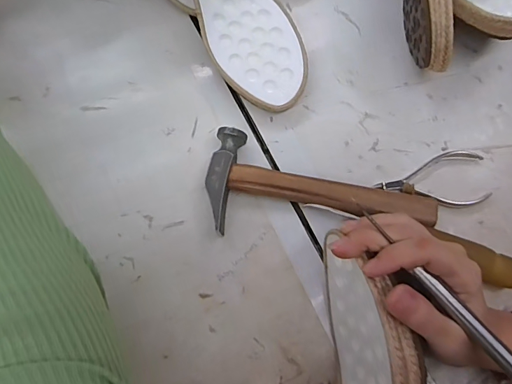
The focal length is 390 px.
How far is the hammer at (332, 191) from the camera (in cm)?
34.2
